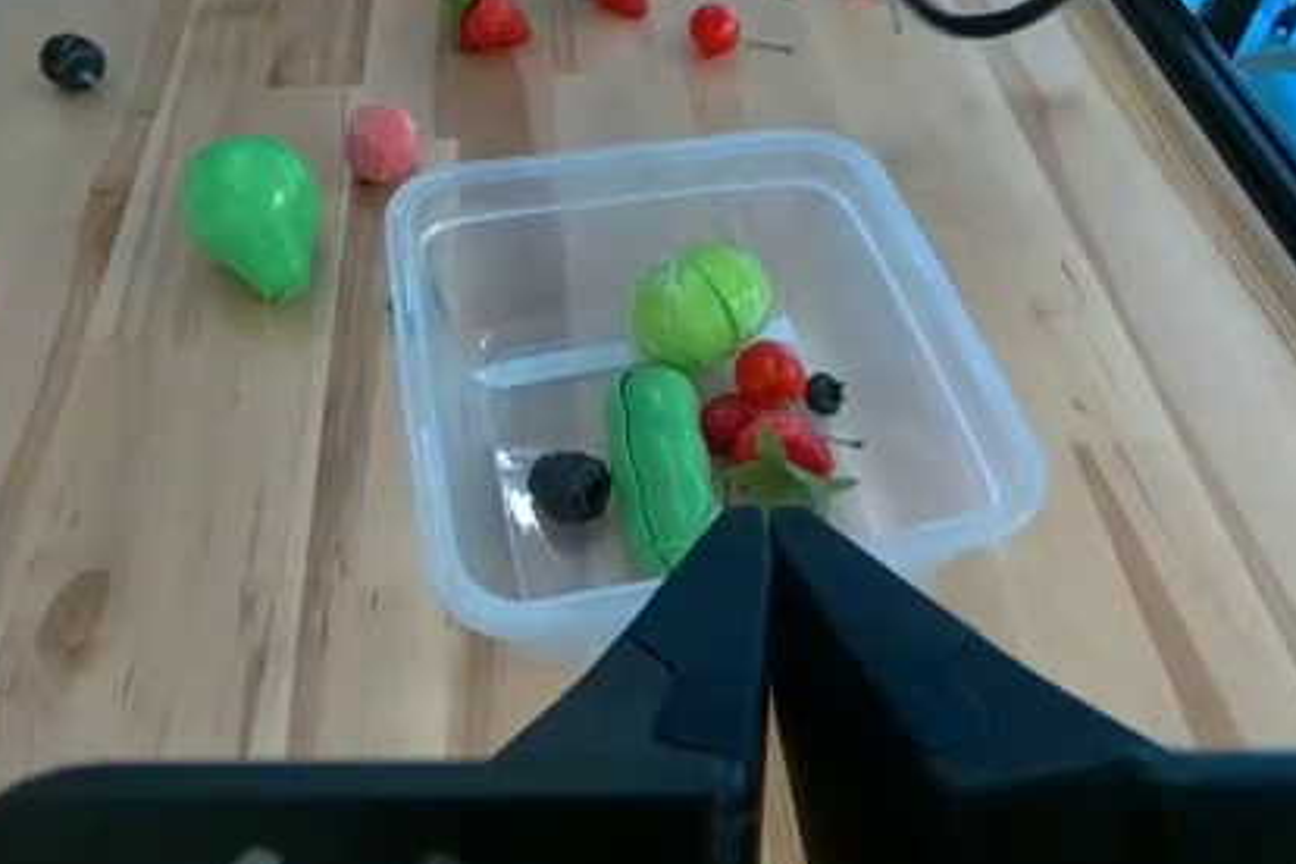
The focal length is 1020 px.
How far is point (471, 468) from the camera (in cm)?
34.5
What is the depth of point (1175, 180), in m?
0.481
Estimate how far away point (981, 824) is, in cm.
5.0
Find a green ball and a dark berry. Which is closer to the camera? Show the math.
Green ball: at (702, 305), depth ≈ 35.7 cm
Dark berry: at (568, 486), depth ≈ 32.4 cm
Compare the depths: 32.4 < 35.7
Closer: dark berry
